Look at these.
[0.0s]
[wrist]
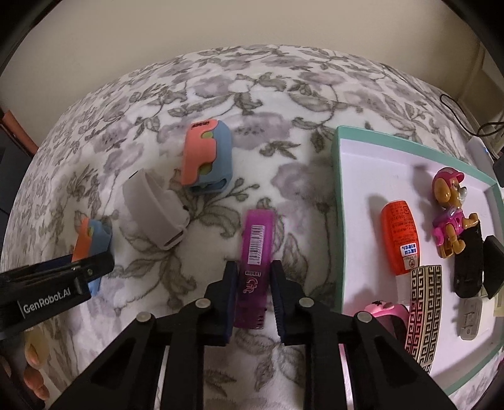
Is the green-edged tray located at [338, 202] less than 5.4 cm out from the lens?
no
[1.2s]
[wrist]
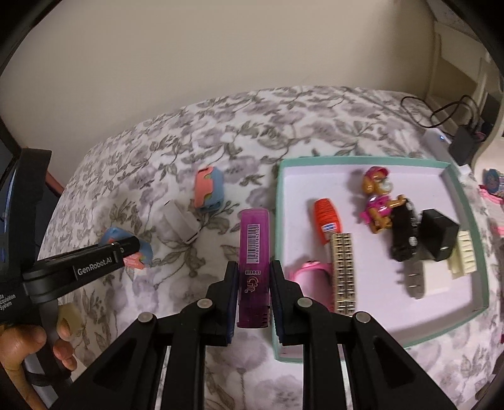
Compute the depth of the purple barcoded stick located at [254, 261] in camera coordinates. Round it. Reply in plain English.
Somewhere near 12 cm.
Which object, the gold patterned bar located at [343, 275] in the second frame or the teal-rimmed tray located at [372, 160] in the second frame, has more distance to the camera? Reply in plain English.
The teal-rimmed tray.
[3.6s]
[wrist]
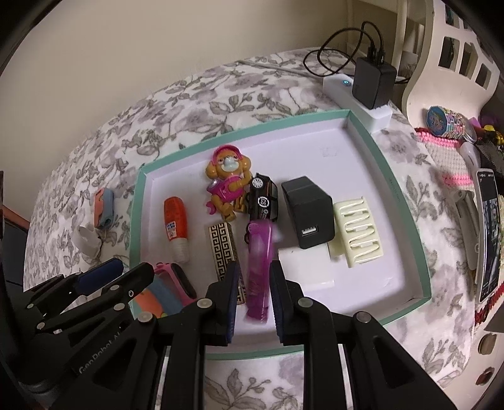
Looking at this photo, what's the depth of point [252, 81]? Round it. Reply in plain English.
Roughly 30 cm from the viewpoint.
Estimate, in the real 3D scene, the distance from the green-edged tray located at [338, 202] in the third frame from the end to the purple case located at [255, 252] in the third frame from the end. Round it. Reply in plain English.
roughly 6 cm
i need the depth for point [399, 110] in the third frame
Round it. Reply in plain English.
Maybe 21 cm.
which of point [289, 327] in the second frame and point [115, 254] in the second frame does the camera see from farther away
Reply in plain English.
The more distant is point [115, 254] in the second frame.
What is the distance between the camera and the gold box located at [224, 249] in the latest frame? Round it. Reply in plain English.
I'd estimate 18 cm.
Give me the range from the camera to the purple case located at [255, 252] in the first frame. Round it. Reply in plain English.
Its depth is about 12 cm.
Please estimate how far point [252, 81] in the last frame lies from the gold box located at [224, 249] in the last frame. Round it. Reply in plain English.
Approximately 31 cm.
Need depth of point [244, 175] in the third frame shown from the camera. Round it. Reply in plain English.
The depth is 18 cm.
